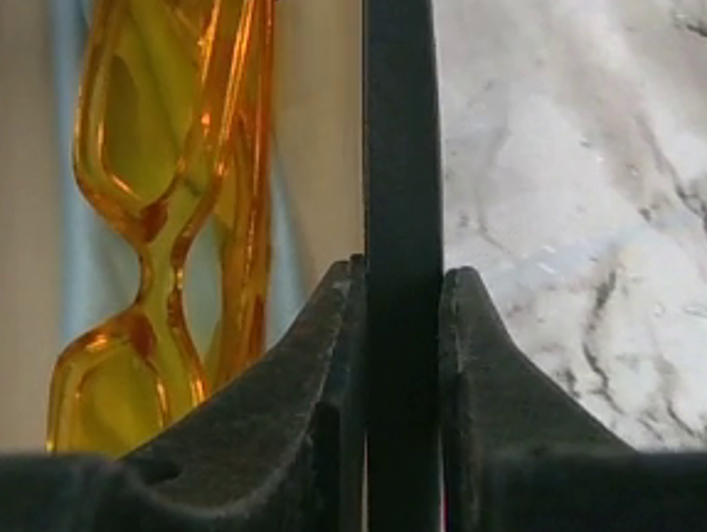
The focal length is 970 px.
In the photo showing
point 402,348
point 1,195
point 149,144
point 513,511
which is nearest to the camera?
point 513,511

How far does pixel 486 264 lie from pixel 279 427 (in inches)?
5.12

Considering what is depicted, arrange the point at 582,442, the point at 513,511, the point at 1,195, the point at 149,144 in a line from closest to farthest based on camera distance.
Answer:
the point at 513,511, the point at 582,442, the point at 149,144, the point at 1,195

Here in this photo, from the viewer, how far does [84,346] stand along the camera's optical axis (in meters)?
0.190

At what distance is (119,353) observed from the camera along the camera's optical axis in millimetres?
187

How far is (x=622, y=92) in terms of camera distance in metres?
0.210

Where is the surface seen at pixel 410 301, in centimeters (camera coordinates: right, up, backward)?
(0.8, -0.5, -13.6)

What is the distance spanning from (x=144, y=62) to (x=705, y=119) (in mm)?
122

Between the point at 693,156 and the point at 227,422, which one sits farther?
the point at 693,156

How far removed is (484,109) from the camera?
210 mm

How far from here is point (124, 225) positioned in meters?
0.184

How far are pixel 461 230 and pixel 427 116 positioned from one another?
0.073m

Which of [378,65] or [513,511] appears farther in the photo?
[378,65]

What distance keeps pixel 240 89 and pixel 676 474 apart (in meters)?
0.150

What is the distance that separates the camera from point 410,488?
12.7 centimetres

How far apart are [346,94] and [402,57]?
1.7cm

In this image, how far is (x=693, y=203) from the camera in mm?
211

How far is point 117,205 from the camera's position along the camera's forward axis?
18.3 cm

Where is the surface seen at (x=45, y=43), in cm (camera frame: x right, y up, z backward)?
(-6.3, 4.6, -20.3)

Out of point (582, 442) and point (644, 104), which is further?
point (644, 104)

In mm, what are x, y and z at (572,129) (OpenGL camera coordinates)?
(49, 30, -210)

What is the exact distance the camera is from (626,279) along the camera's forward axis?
0.212 meters
